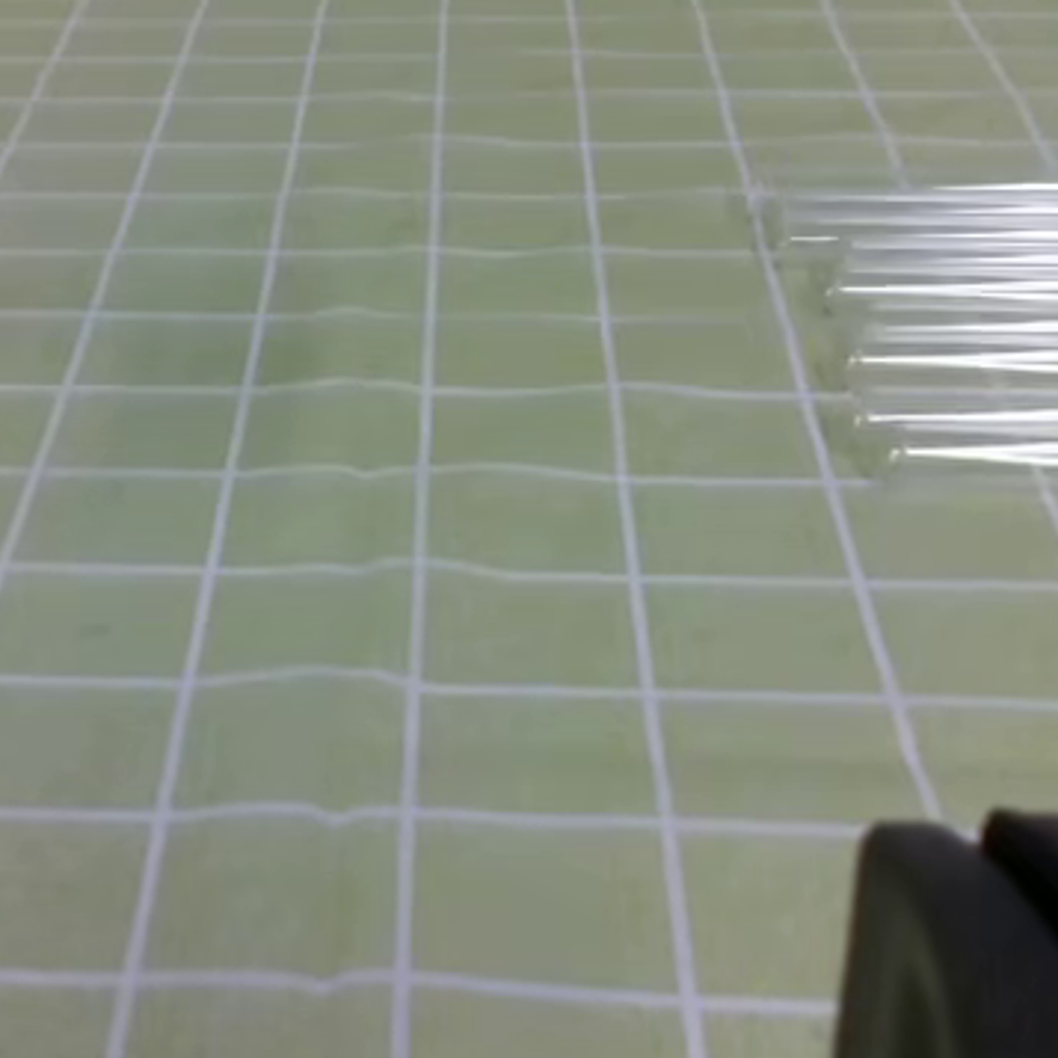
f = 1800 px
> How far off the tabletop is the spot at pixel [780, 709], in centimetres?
~0.0 centimeters
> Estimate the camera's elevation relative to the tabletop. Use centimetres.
~23.0 centimeters
